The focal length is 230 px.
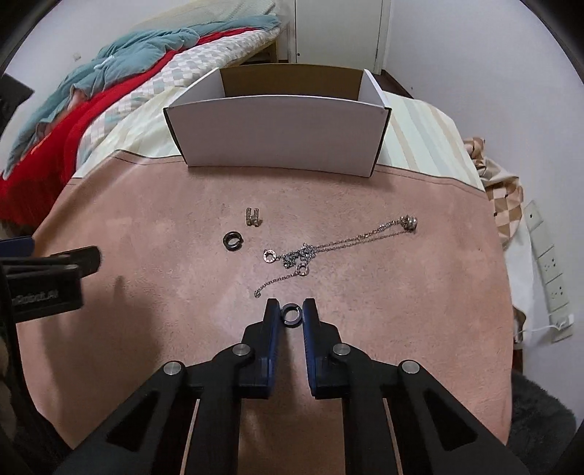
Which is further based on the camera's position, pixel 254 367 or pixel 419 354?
pixel 419 354

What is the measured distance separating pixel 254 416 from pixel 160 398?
70 millimetres

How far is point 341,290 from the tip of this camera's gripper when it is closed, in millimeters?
33

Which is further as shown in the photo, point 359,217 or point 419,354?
point 359,217

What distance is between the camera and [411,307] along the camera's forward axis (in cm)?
12.8

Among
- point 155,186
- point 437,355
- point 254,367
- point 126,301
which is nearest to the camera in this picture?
point 254,367

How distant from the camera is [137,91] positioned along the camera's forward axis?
13.26 inches

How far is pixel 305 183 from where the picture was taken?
0.18 metres

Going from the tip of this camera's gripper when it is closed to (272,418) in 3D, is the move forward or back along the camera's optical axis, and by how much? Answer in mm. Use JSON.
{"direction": "back", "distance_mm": 32}

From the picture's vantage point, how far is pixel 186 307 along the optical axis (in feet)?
0.43

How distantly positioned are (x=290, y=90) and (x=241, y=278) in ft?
0.74

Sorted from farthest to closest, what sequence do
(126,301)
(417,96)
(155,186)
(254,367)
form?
1. (417,96)
2. (155,186)
3. (126,301)
4. (254,367)

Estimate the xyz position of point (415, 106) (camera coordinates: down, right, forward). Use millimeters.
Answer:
(-227, 200, 267)

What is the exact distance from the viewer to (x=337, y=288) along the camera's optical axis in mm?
137

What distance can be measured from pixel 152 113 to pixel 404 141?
1.323ft

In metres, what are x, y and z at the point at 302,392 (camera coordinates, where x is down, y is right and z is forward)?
(0.079, 0.007, 0.106)

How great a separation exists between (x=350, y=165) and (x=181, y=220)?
0.488 feet

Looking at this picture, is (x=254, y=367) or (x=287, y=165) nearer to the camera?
(x=254, y=367)

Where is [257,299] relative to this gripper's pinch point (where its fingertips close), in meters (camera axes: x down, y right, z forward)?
(-0.006, -0.021, 0.005)

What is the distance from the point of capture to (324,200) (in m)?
0.17

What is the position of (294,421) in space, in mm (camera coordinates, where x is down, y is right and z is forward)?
(95, 2, 97)

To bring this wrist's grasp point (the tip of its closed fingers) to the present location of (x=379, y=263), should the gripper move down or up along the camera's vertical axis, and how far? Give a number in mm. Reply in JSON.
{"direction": "up", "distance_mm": 26}

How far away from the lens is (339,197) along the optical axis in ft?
0.57

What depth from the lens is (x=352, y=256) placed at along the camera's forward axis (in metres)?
0.15

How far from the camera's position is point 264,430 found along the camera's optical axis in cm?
9.4

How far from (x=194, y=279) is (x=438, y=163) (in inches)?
10.62

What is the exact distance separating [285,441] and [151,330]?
0.11 m
